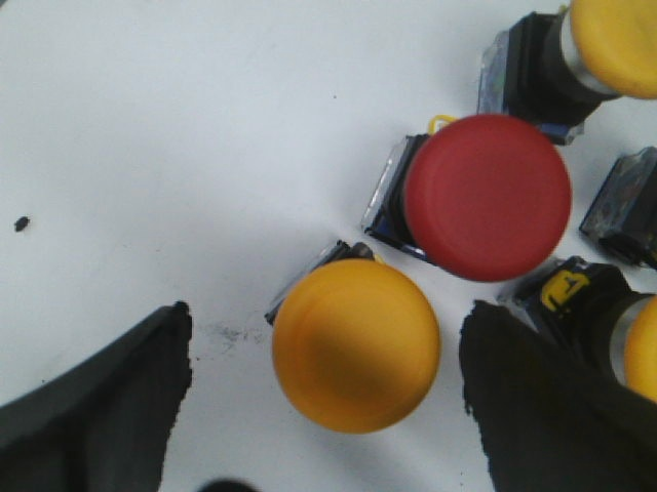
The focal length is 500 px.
Which of the red button seen at x=487, y=187 or the round yellow-capped push button seen at x=356, y=335 sits with a smaller gap to the image's lower border?
(1) the red button
(2) the round yellow-capped push button
2
If you rotated this photo by 180 degrees, would the round yellow-capped push button seen at x=356, y=335 be the lower of the two, compared with the red button seen at x=487, y=187?
(1) no
(2) yes
1
If the round yellow-capped push button seen at x=356, y=335 got shoved away from the red button seen at x=487, y=187, would it move to the right from the camera's view?
(1) no
(2) yes
1
If the image were flipped only top to bottom, which side of the round yellow-capped push button seen at x=356, y=335 would the red button seen at x=487, y=187 be on, left or right?
(1) left
(2) right
2
